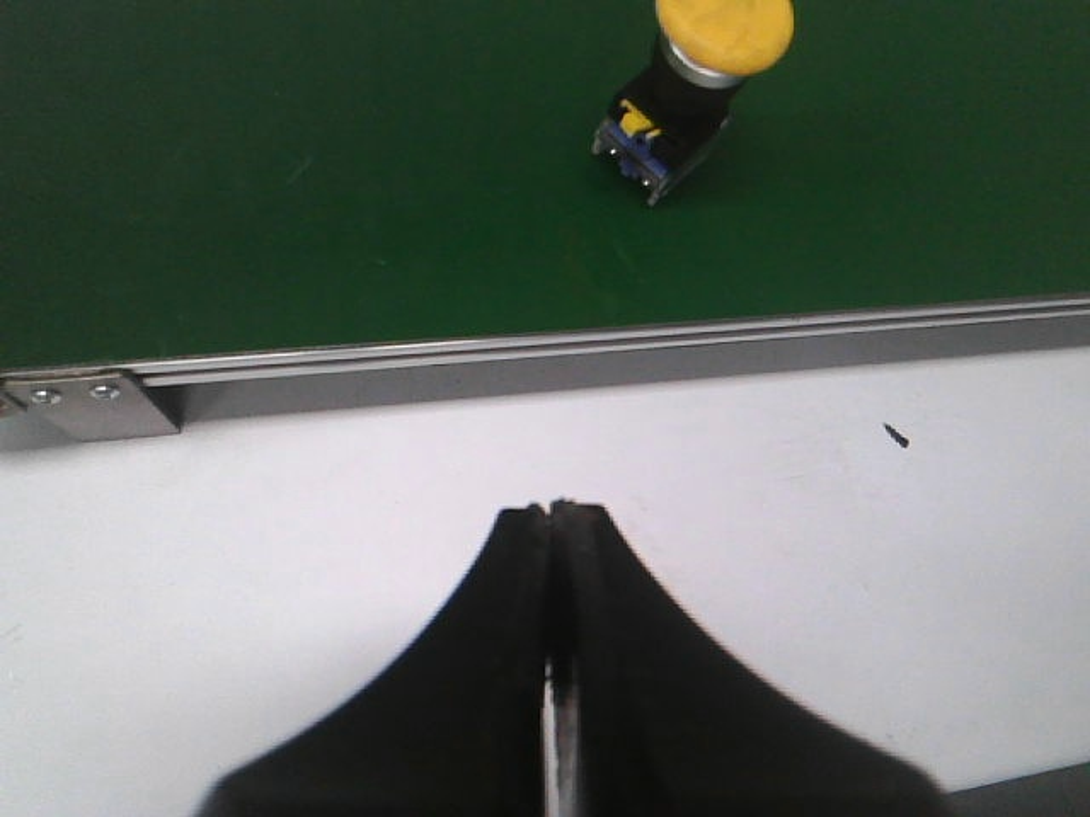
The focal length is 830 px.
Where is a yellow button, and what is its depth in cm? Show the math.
Position in the image: (740, 38)
Opposite edges: (670, 38), (791, 38)
Apparent size = 791 - 670 = 121 px
True size: about 3.3 cm
Depth = focal length * true size / apparent size = 830 * 3.3 / 121 = 22.6 cm
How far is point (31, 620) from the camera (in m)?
0.274
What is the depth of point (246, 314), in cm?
25.0
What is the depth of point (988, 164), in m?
0.314
